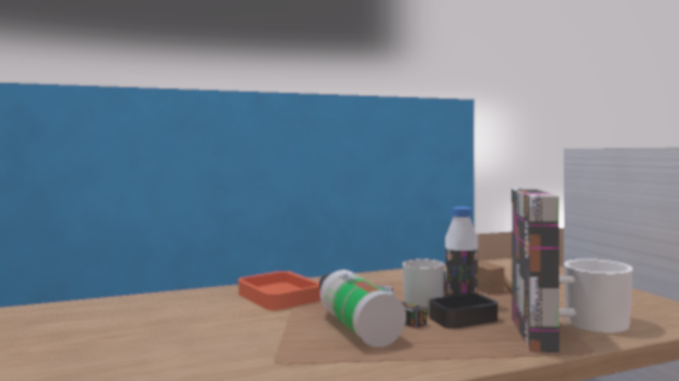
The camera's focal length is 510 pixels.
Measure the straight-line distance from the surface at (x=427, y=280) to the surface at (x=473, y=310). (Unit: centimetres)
8 centimeters.
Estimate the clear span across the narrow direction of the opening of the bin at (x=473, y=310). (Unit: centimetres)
5 centimeters.
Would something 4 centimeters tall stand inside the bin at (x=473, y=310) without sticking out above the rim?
No.
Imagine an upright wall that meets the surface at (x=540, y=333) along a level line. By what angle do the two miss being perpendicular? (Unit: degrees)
90 degrees.
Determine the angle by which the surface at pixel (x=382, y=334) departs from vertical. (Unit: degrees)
0 degrees.
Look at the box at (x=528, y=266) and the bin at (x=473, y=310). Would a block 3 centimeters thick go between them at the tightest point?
No.
